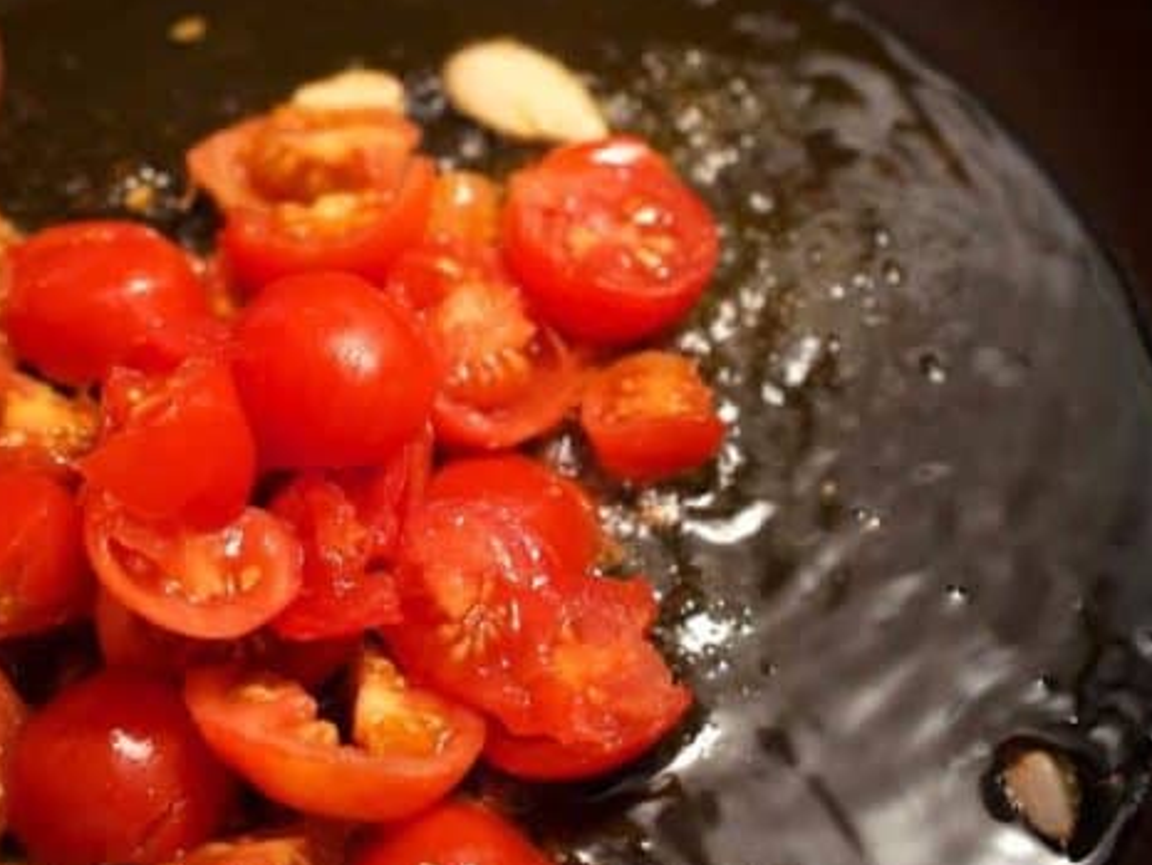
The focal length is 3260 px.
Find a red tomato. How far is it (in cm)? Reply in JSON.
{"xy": [313, 747], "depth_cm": 32.9}
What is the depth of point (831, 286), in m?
0.39
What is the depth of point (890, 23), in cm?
41.8
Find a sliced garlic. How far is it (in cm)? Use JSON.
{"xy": [521, 92], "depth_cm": 40.9}
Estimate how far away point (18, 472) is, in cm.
35.4
